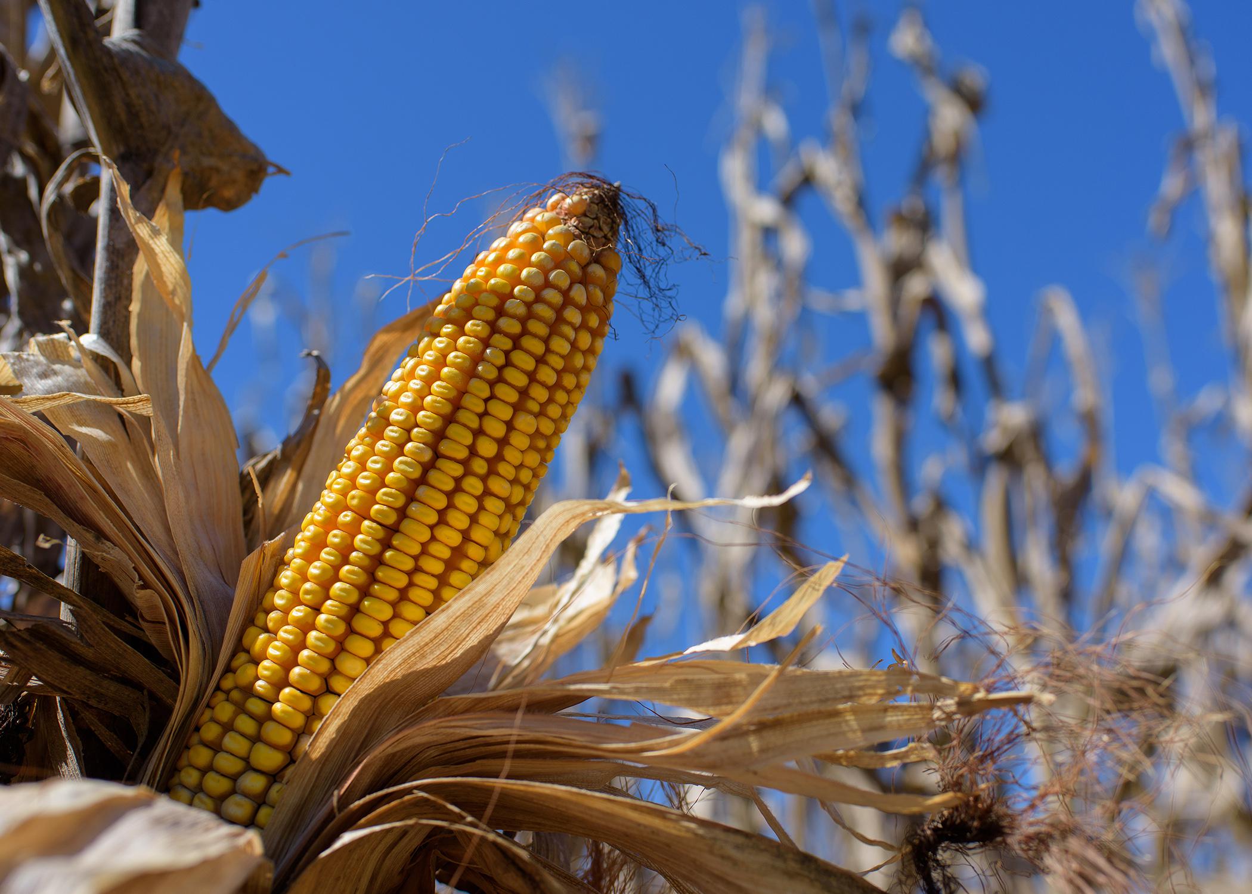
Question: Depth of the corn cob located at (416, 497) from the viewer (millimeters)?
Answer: ~306 mm

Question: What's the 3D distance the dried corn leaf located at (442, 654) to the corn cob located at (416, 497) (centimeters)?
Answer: ~4.6 cm

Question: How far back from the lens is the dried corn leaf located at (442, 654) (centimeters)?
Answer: ~27.6 cm

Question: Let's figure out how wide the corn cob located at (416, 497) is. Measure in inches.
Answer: ~1.8 in

